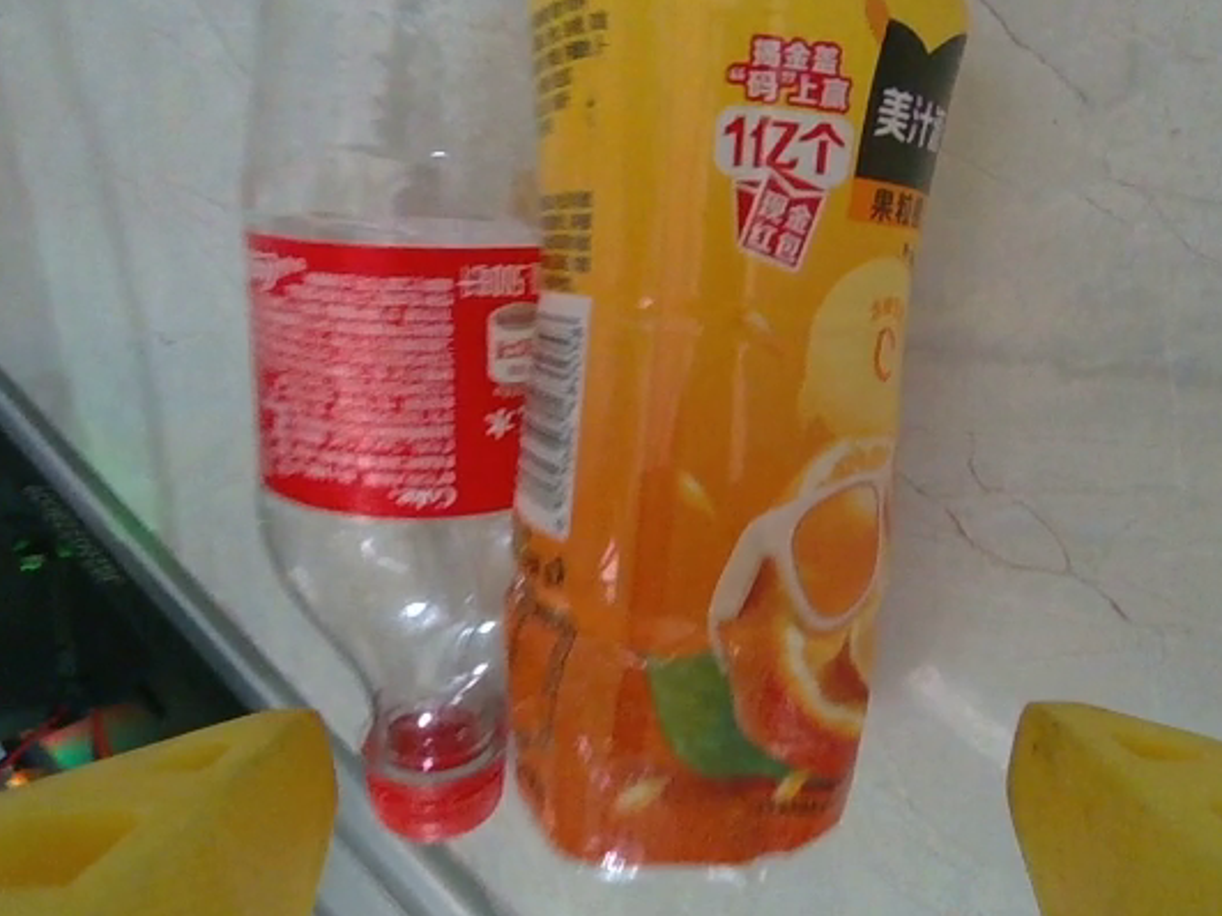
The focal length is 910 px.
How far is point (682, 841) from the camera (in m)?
0.12
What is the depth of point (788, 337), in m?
0.11
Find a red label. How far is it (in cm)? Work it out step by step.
Location: (392, 350)
Edges: (379, 516), (393, 248)
Size in pixels = sqrt((393 - 379)**2 + (516 - 248)**2) = 268 px
Actual size ~ 4.4 cm
Depth = focal length * actual size / size in pixels = 910 * 4.4 / 268 = 14.9 cm
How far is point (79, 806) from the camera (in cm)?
7.0
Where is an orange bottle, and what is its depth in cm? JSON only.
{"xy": [749, 40], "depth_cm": 10.4}
